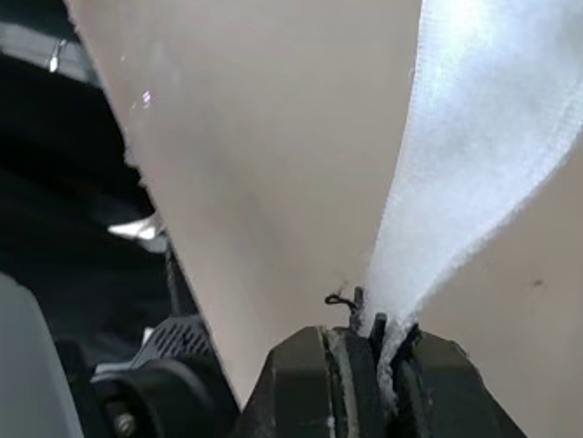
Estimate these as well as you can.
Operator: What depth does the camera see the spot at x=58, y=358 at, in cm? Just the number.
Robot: 22.6
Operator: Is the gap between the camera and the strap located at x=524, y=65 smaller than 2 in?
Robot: no
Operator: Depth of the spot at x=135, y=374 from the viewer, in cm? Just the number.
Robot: 25.6
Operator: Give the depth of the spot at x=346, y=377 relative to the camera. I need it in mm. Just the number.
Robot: 72
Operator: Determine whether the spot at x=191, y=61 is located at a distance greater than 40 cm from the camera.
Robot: no
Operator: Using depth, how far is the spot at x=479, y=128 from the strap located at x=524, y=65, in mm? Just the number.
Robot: 8
